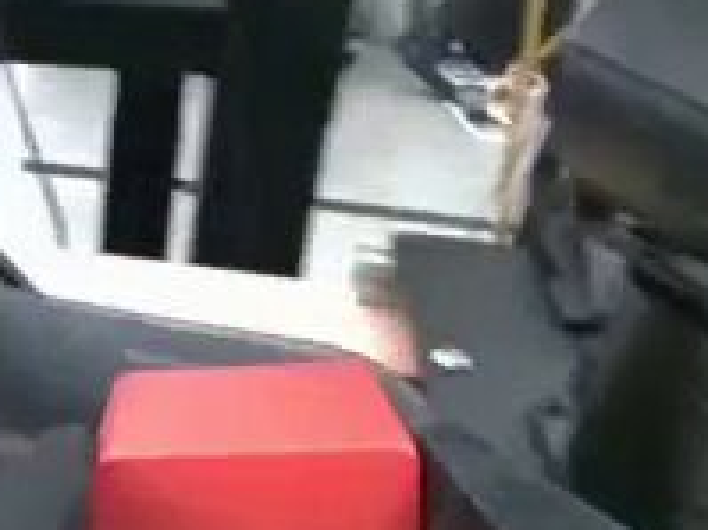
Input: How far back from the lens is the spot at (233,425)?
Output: about 10.8 cm
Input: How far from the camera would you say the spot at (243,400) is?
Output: about 11.5 cm
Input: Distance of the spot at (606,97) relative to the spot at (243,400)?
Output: about 17.8 cm
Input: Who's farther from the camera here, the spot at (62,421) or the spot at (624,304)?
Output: the spot at (624,304)
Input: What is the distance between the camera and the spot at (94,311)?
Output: about 25.5 cm
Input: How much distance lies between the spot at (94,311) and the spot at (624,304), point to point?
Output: about 13.6 cm
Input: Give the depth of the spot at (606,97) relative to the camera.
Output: about 27.3 cm
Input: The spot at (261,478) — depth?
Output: about 10.1 cm
